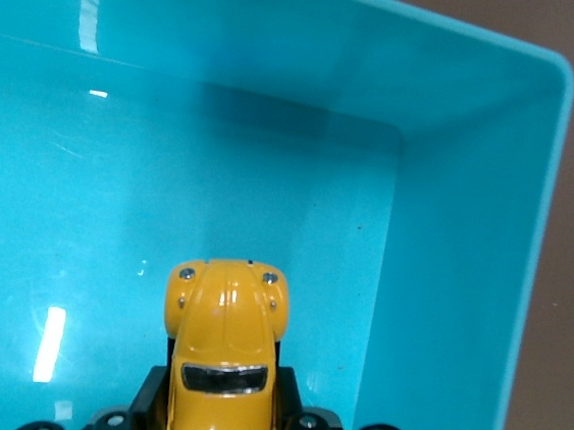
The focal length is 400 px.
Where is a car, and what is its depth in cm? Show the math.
Pixel: (223, 377)
Edges: (170, 374), (274, 375)
Size in pixels = sqrt((274 - 170)**2 + (375 - 374)**2) = 104 px
True size ~ 3.6 cm
Distance from the camera = focal length * true size / size in pixels = 400 * 3.6 / 104 = 13.8 cm
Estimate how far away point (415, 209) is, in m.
0.243
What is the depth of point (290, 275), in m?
0.255
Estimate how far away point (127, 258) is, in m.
0.231
